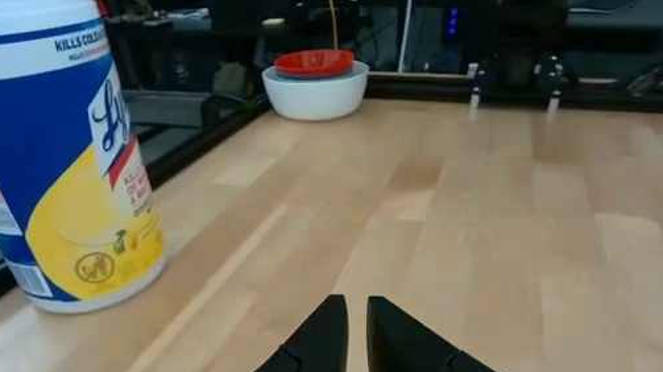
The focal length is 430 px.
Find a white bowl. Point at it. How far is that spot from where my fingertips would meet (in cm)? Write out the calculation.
Where the fingertips would meet: at (353, 314), depth ≈ 11.0 cm
White bowl: at (307, 100), depth ≈ 59.9 cm
Forward = object depth − fingertip depth = 59.9 − 11.0 = 48.9 cm
Right of the fingertips ≈ -1.8 cm
Down from the fingertips ≈ -21.4 cm
Straight-line distance = √(forward² + right² + down²) = √(48.9² + (-1.8)² + (-21.4)²) = 53.4 cm
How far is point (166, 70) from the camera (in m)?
4.006
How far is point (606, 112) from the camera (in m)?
0.594
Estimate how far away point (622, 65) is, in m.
0.871
